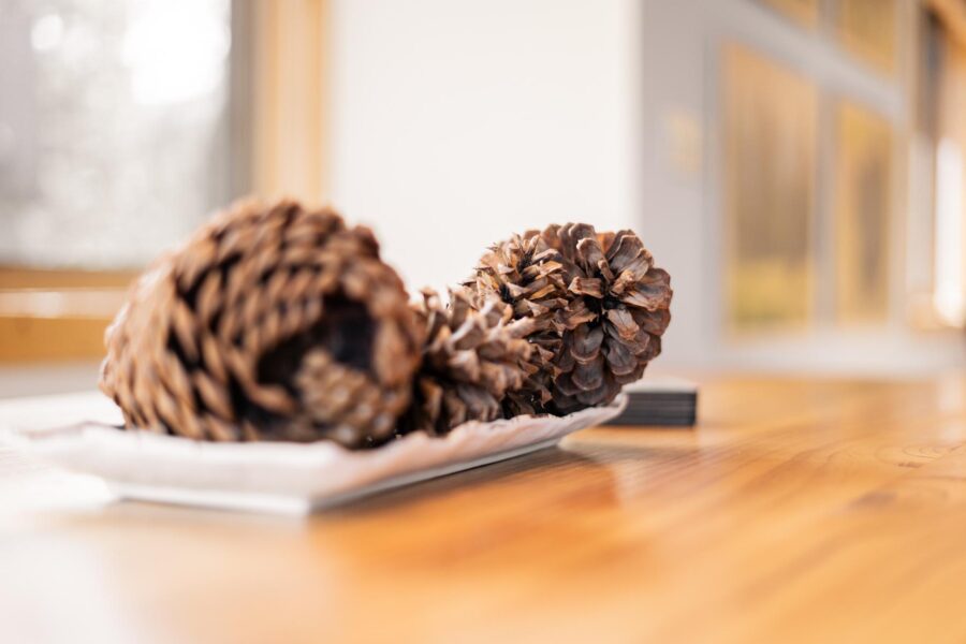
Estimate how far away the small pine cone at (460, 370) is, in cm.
46.2
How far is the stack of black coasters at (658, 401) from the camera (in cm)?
77.0
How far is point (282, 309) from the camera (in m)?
0.39
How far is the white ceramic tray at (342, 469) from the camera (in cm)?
40.4
